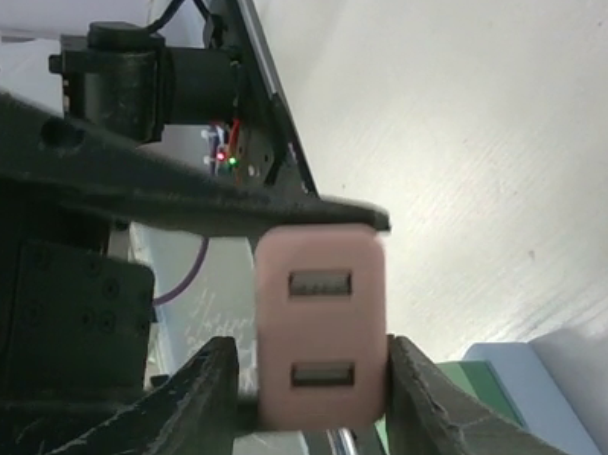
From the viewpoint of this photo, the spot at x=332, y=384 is 13 cm away.
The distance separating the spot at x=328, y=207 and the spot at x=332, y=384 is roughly 5 cm.
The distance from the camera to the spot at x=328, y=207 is 16 cm.
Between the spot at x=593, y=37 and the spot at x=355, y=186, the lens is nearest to the spot at x=593, y=37.
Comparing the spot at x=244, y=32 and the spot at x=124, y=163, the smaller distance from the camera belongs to the spot at x=124, y=163.
